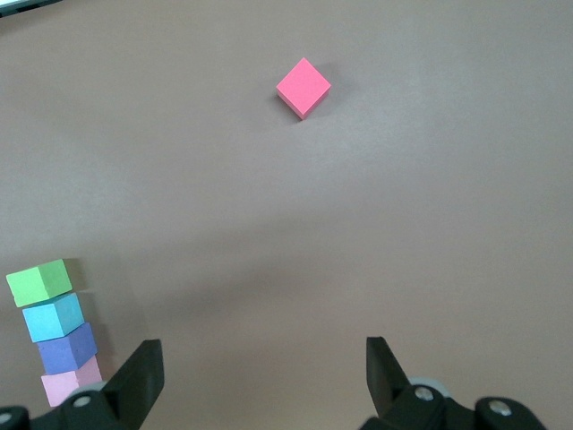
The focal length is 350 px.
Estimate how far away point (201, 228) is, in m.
0.613
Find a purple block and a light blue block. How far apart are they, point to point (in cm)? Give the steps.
Purple block: pixel (64, 354), depth ≈ 58.7 cm
Light blue block: pixel (52, 318), depth ≈ 58.1 cm
Difference in the image plane ≈ 6.5 cm
Depth difference = 58.7 - 58.1 = 0.6 cm
Total distance = √(difference in the image plane² + depth difference²) = √(6.5² + 0.6²) = 6.5 cm
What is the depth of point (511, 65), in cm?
54.6
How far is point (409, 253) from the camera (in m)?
0.596
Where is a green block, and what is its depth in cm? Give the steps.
Position in the image: (42, 282)
Opposite edges: (34, 266), (44, 299)
Apparent span = √((44 - 34)² + (299 - 266)²) = 34 px
Actual span ≈ 5.7 cm
Distance = focal length × actual span / apparent span = 350 × 5.7 / 34 = 58.7 cm
